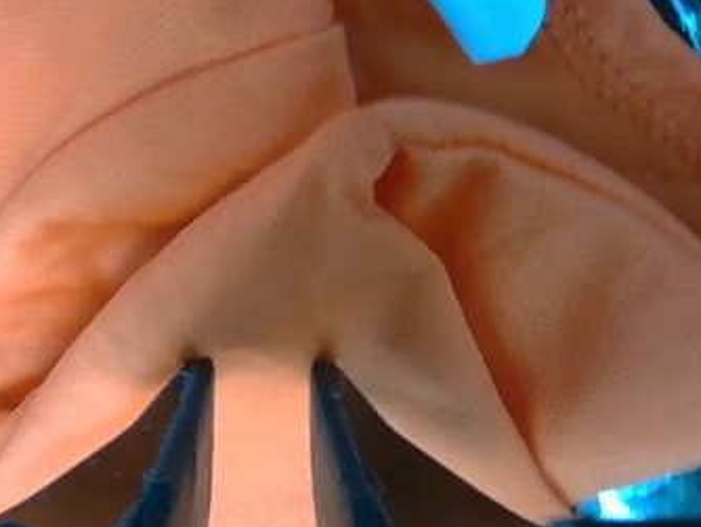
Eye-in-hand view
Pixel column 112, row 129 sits 5.3 inches from the camera.
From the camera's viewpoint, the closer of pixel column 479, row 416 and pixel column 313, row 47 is pixel column 313, row 47.
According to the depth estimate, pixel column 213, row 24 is 4.9 inches from the camera.
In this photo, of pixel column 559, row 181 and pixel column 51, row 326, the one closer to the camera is pixel column 559, row 181.
